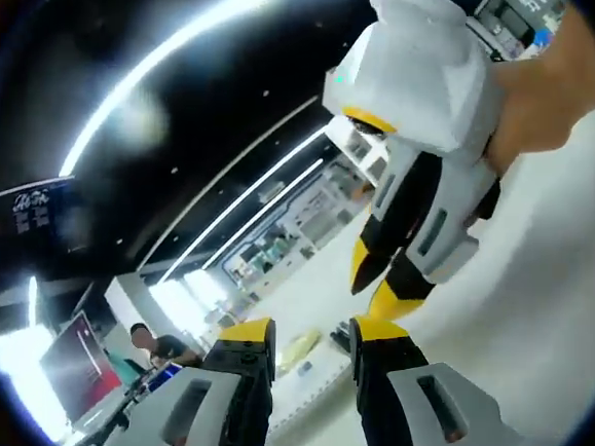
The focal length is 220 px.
1. Determine whether the pen located at (339, 336) is located at a distance greater than 0.3 ft from the camera. Answer yes or no.
Yes
2. Determine whether point (434, 131) is located at a distance greater than 0.1 ft from the camera. Answer yes or no.
Yes
3. Determine whether the sticky notes located at (303, 346) is located at a distance greater than 2 ft from the camera. Answer yes or no.
No
4. Determine whether point (152, 94) is located at a distance greater than 3 ft from the camera. Answer yes or no.
Yes
5. Determine whether point (276, 214) is located at a distance greater than 8.7 ft from the camera. Answer yes or no.
Yes
6. Determine whether point (375, 68) is located at a distance greater than 0.12 ft from the camera. Answer yes or no.
Yes
7. Estimate how far from the lens point (298, 143) is. Report lengths in feet. Roughly is fine. Number only.
15
8. Work out how far point (214, 171) is from the camera's viewpoint. Report lengths in feet. Roughly is fine. Number only.
11
